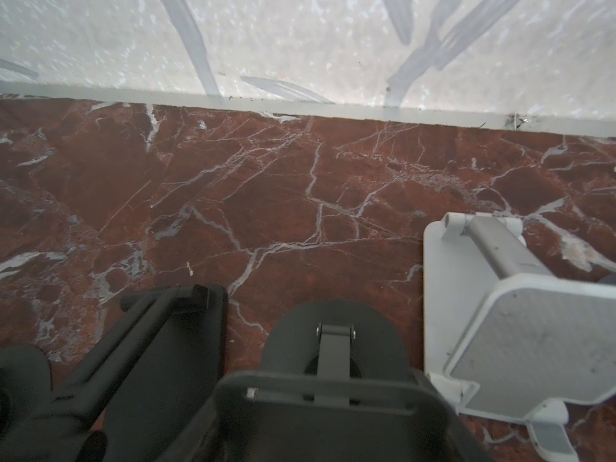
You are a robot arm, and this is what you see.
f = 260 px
Input: Depth of the spot at (528, 95) minus depth of the spot at (529, 226), in m? Answer in a sentence.
Output: The front-to-back separation from the spot at (529, 226) back to the spot at (528, 95) is 0.047 m.
Input: Depth of the spot at (574, 209) minus depth of the spot at (459, 427), in m? Answer in a sentence.
Output: The front-to-back separation from the spot at (459, 427) back to the spot at (574, 209) is 0.117 m.
Input: Depth of the spot at (130, 181) minus depth of the spot at (375, 208), in m? Answer in a sentence.
Output: The front-to-back separation from the spot at (375, 208) back to the spot at (130, 181) is 0.048 m.
Input: Determine the distance from the spot at (528, 95) to the spot at (414, 44). (in m) Answer in a sentence.
Output: The actual distance between the spot at (528, 95) and the spot at (414, 44) is close to 0.115 m.
Input: Kindly provide the distance between the spot at (130, 181) and the spot at (529, 226). (in m) Answer in a sentence.
Output: The spot at (130, 181) and the spot at (529, 226) sit about 0.336 m from each other.
Input: How far is the spot at (414, 44) from where the picture was taken, in m? Tell me briefly.
Output: The depth of the spot at (414, 44) is 0.218 m.
Input: I want to know how far the spot at (375, 208) is from the spot at (459, 427). (in m) Answer in a sentence.
Output: The real-world distance between the spot at (375, 208) and the spot at (459, 427) is approximately 0.155 m.
